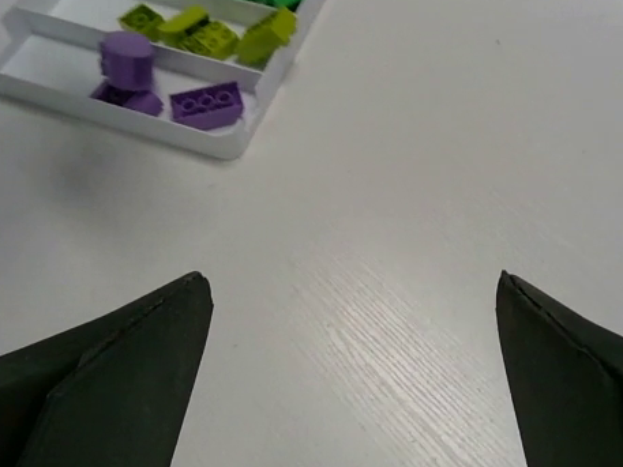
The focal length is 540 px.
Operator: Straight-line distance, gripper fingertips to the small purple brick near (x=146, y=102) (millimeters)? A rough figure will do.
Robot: 410 mm
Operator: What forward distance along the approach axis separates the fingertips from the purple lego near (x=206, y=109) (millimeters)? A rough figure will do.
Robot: 302 mm
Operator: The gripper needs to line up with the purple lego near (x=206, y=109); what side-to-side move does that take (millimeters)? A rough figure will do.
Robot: left 148 mm
